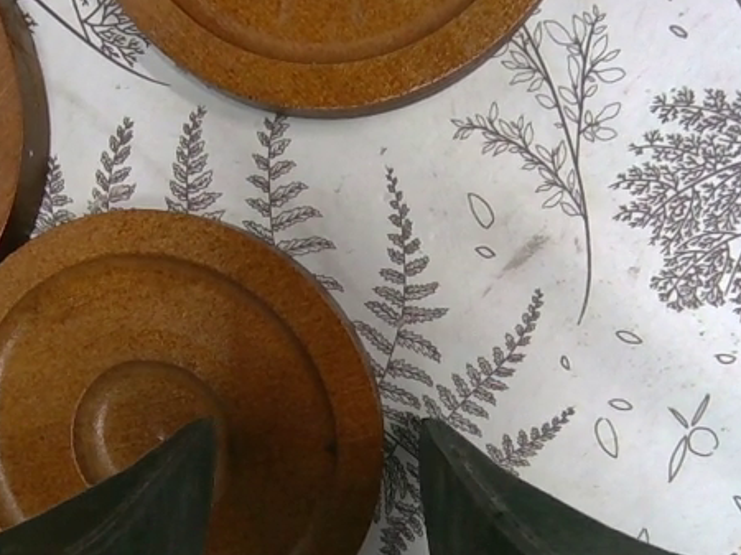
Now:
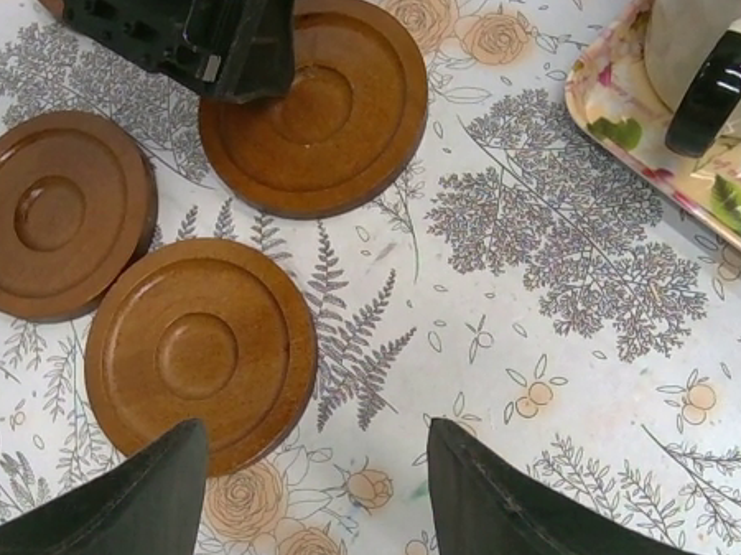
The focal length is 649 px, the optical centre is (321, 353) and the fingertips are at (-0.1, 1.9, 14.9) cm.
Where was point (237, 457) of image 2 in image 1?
out of view
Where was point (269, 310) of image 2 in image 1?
[293, 369]
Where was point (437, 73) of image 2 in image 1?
out of view
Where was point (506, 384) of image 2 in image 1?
[730, 523]
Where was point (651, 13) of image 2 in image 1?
out of view
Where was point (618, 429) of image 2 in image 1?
out of view
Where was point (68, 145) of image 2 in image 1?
out of view
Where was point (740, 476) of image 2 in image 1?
out of view
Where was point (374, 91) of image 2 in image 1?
out of view
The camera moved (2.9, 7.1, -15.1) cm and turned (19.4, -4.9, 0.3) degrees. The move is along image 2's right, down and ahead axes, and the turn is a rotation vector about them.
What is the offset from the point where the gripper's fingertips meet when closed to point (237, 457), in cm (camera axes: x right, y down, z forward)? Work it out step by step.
In image 1: out of view, so can't triangulate
Depth ≈ 27.6 cm
Right of the camera = (x − centre x) × depth ÷ focal length = (237 − 321) × 27.6 ÷ 649 = -3.6 cm
Down from the camera = (y − centre y) × depth ÷ focal length = (457 − 353) × 27.6 ÷ 649 = 4.4 cm
From the fingertips = (right, down, depth) − fingertips = (-3.6, 4.4, 27.6) − (-0.1, 1.9, 14.9) = (-3.5, 2.5, 12.7) cm
Between the fingers? no
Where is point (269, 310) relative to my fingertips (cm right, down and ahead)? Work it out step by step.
In image 1: (293, 369)
Lens distortion: small
Without the rotation = (293, 369) rotated by (-19.4, 4.9, -0.3) degrees = (350, 600)
Parallax in y = 600 − 310 = 290 px
Pixels from centre = 600 − 353 = 247 px
Depth = (focal length × move down − pixels from centre × move ahead) ÷ parallax = (649 × 7.1 − 247 × (-15.1)) ÷ 290 = (4607.9 − (-3729.7)) ÷ 290 = 8337.6 ÷ 290 = 28.8 cm
Right of the camera = (x − centre x) × depth ÷ focal length = (269 − 321) × 28.8 ÷ 649 = -2.3 cm
Down from the camera = (y − centre y) × depth ÷ focal length = (310 − 353) × 28.8 ÷ 649 = -1.9 cm
From the fingertips = (right, down, depth) − fingertips = (-2.3, -1.9, 28.8) − (-0.1, 1.9, 14.9) = (-2.2, -3.8, 13.9) cm
Between the fingers? no
